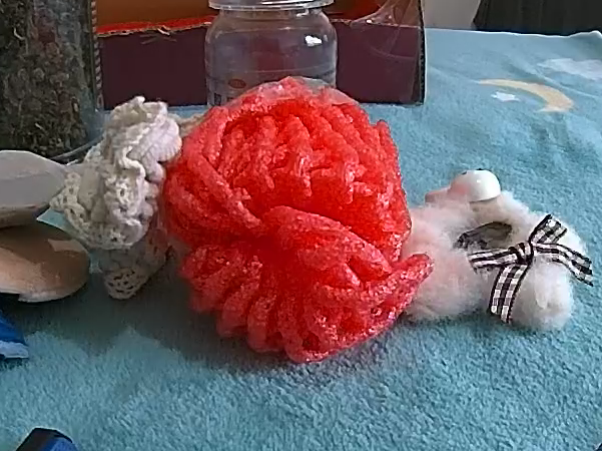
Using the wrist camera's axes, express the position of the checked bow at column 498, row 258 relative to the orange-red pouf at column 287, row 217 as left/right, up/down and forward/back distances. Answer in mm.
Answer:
50 mm to the right; 7 mm down; 30 mm forward
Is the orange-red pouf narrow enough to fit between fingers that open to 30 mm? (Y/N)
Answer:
N
